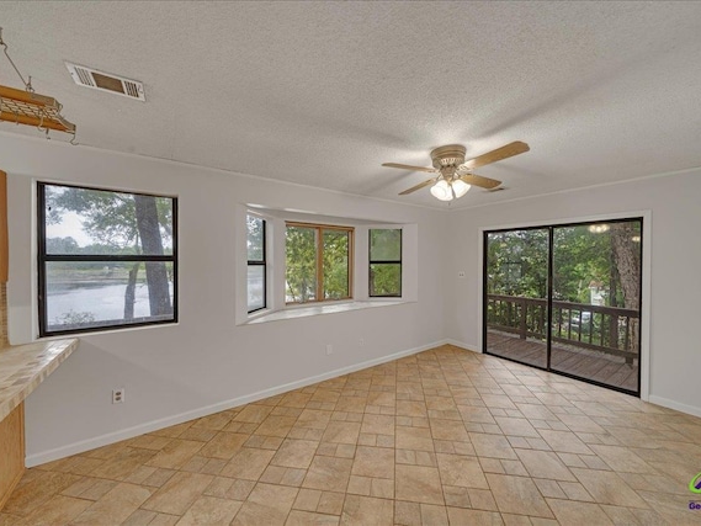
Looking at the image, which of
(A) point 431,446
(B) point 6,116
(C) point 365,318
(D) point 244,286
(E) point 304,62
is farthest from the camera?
(C) point 365,318

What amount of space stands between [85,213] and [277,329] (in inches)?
78.7

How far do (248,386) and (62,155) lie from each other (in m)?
2.56

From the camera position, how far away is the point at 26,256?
7.10 feet

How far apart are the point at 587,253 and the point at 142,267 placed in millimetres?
4960

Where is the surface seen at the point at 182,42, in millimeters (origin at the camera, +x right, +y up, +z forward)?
(-695, 918, 1218)

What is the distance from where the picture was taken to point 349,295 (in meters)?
4.73

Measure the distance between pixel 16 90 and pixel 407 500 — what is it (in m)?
3.21

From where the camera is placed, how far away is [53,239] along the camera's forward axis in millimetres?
2318

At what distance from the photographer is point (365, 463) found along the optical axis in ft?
7.06

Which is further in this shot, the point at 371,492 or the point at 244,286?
the point at 244,286

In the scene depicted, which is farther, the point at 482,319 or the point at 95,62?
the point at 482,319

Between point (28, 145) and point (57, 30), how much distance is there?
5.08ft

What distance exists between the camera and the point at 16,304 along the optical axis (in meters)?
2.14

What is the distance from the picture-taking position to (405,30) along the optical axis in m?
1.12

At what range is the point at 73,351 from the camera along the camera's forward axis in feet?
7.37

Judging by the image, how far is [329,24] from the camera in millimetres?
1100

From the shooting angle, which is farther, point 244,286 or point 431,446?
point 244,286

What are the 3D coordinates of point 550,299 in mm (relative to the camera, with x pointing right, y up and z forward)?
(2742, -508, 3850)

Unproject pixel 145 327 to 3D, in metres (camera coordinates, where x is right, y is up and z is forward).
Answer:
(-1.79, -0.56, 2.58)

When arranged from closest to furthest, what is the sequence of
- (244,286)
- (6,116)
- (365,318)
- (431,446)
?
1. (6,116)
2. (431,446)
3. (244,286)
4. (365,318)

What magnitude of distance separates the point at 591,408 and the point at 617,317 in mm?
1274

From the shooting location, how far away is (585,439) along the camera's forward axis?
7.80 feet
